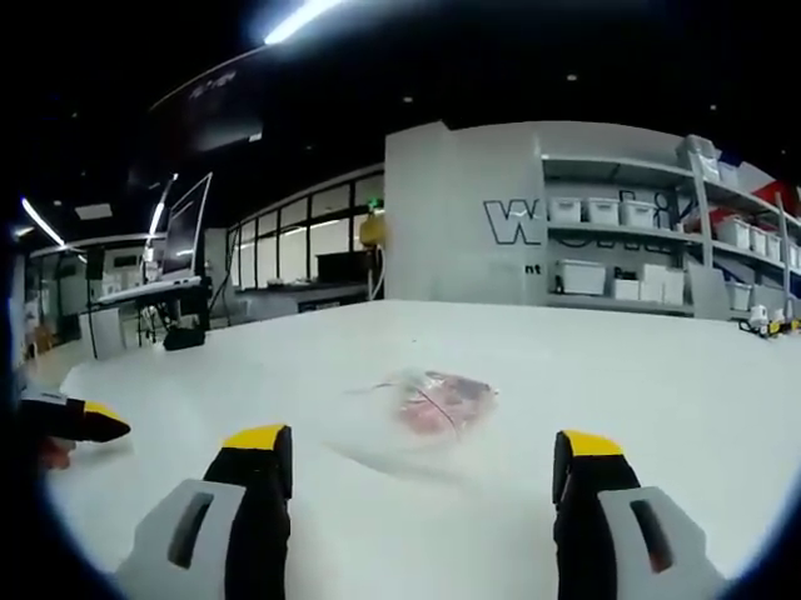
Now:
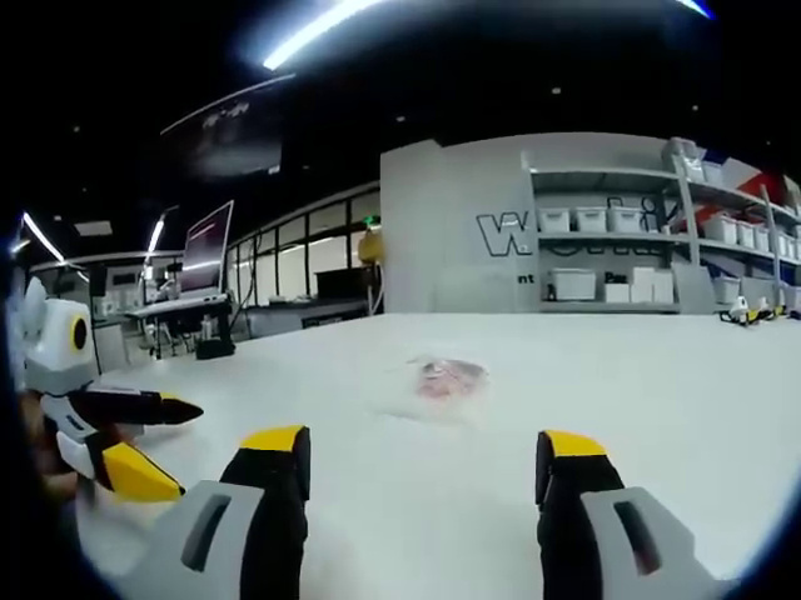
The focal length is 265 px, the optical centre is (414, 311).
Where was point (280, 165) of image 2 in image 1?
[262, 133]
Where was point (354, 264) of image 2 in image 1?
[356, 247]
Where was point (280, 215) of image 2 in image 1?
[283, 197]
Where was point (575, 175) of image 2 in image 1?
[588, 165]
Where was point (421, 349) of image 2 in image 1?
[413, 347]
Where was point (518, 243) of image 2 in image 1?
[526, 231]
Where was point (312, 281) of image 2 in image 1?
[313, 264]
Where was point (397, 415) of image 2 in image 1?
[362, 458]
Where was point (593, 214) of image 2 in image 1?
[606, 206]
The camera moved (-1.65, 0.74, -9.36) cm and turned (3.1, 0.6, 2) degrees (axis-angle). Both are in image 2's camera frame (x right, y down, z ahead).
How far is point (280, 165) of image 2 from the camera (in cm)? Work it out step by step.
Match in image 1: (262, 133)
Lens distortion: too large to triangulate
Depth ≈ 50.8 cm
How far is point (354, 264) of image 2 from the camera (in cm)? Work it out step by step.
Match in image 1: (356, 247)
Lens distortion: small
With the camera's turn undone = (356, 247) rotated by (-3.1, -0.6, -2) degrees = (352, 264)
Shift in x = 352 − 354 = -2 px, too small to triangulate
Depth ≈ 386.2 cm
